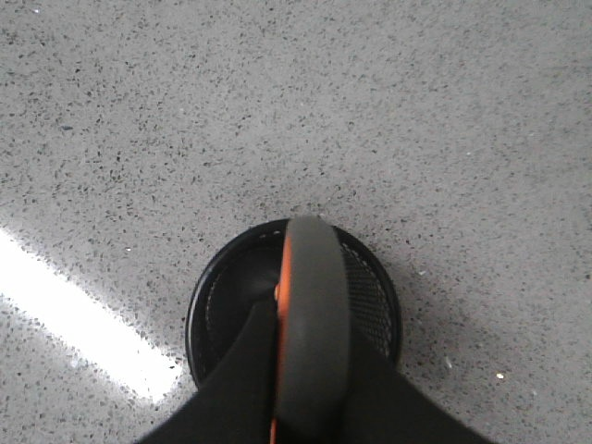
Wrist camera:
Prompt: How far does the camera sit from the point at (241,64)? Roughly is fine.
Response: I'd say 308 mm.

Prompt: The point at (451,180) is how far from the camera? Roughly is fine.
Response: Its depth is about 323 mm.

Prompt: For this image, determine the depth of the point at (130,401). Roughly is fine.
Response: Close to 259 mm.

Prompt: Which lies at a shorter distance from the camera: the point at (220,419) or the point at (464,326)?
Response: The point at (220,419), it seems.

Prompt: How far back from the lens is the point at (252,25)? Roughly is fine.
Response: Its depth is about 315 mm.

